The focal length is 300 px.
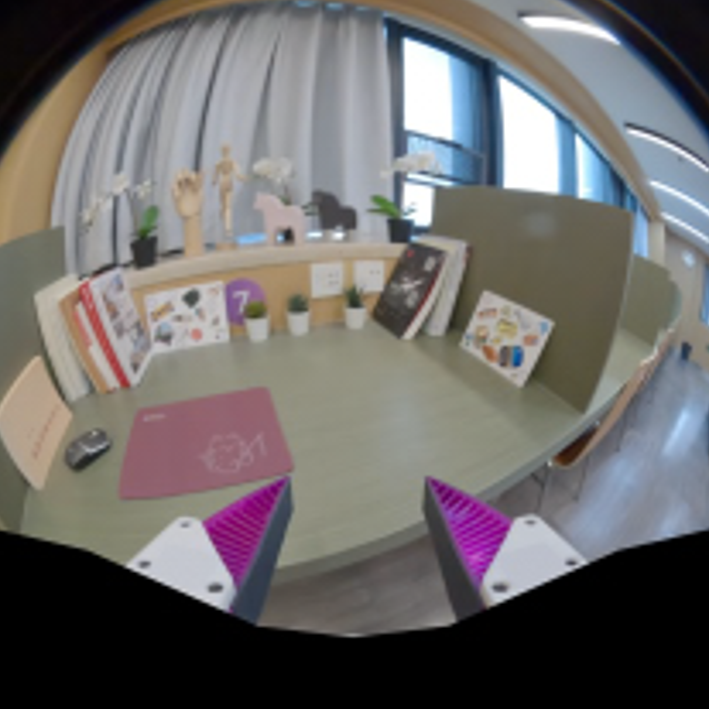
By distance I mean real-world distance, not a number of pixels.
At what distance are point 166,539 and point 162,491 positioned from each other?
31.3 cm

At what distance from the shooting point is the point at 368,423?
1.488ft

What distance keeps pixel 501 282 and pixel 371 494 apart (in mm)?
543

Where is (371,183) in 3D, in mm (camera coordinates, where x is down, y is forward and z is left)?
(-695, 1072, -70)

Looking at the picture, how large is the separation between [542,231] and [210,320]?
78.8 centimetres

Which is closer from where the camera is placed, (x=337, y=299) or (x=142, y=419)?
(x=142, y=419)

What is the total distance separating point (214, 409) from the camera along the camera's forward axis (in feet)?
1.52

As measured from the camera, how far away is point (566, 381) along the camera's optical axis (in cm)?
48.9

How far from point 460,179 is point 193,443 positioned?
1.67 meters

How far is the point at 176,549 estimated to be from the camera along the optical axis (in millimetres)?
70

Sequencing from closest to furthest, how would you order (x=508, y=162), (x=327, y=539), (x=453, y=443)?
1. (x=327, y=539)
2. (x=453, y=443)
3. (x=508, y=162)

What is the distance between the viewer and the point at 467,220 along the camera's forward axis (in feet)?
2.22

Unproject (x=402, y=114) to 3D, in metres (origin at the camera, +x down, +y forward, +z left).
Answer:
(-1.111, 1.029, -0.221)

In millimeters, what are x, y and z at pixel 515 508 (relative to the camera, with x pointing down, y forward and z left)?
(664, 1038, -705)

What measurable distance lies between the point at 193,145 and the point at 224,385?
2.923 feet

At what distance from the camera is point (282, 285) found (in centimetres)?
73.8

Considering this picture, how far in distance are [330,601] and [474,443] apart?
0.84 metres

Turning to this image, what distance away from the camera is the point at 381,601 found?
767 mm

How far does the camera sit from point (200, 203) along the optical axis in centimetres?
61.6

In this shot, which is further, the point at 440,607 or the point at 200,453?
the point at 440,607

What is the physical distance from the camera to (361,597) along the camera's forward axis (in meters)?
0.78

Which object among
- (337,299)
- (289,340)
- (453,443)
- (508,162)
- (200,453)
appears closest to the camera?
(200,453)

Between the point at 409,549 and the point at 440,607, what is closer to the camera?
the point at 440,607
